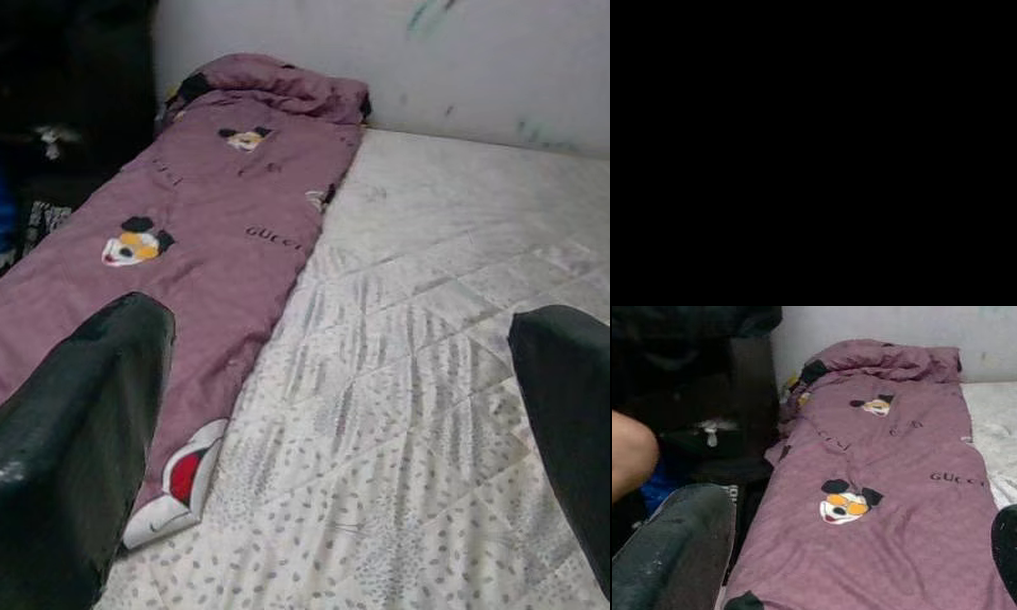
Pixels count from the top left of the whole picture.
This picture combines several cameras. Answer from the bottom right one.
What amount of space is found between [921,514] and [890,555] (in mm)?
117

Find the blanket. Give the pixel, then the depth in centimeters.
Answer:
(891, 520), 70.0 centimeters

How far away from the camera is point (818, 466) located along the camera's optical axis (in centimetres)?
90.2

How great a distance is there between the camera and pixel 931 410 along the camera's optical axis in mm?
1082

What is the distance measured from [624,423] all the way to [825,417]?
0.463 metres

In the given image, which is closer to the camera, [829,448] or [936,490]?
[936,490]

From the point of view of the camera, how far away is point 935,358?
125.9cm

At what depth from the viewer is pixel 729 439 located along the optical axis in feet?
3.894

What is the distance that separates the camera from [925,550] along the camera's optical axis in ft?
2.067

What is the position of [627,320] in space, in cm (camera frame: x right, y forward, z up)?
(-42.1, 101.6, 30.9)

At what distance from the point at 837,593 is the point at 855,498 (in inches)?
9.65

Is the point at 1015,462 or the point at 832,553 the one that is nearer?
the point at 832,553

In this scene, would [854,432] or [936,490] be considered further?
[854,432]

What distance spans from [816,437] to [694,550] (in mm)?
928

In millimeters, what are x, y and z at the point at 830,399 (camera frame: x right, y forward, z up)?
(47, 1228, 165)

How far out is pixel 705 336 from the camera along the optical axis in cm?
101.3

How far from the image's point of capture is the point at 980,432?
40.32 inches

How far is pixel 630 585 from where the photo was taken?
6.1 centimetres
